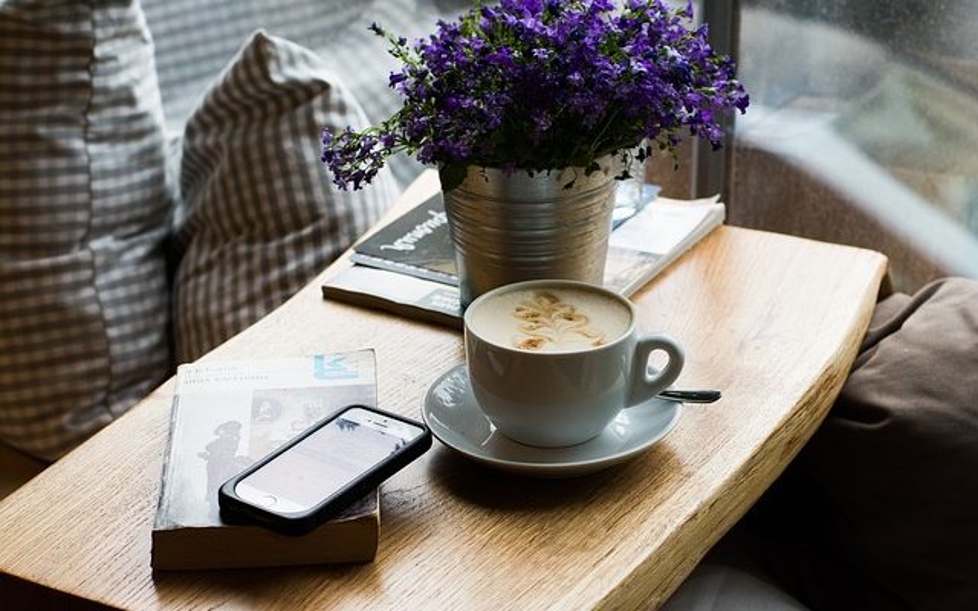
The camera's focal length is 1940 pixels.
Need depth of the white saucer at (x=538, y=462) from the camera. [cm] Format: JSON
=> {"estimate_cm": 116.4}
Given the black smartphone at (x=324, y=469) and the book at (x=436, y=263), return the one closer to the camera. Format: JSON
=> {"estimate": "black smartphone"}
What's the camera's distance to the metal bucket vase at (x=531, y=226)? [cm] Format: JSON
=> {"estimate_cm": 128.1}
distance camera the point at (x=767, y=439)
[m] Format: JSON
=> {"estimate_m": 1.216}
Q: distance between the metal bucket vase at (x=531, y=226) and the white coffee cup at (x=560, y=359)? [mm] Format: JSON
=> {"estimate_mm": 171}
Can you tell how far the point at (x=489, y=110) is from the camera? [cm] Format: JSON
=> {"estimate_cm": 120.2}
